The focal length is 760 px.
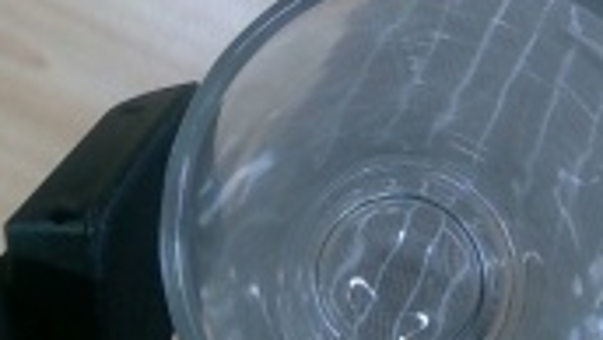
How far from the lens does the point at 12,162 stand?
0.241 meters

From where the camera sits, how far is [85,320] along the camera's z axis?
0.076 m

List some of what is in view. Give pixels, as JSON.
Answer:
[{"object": "clear drinking glass", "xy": [454, 247]}]

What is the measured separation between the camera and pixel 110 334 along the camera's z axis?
7.7 centimetres

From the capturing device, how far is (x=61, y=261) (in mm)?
74

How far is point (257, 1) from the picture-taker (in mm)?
250

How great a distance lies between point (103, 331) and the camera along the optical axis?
0.249 feet

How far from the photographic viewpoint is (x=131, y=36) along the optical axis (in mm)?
249
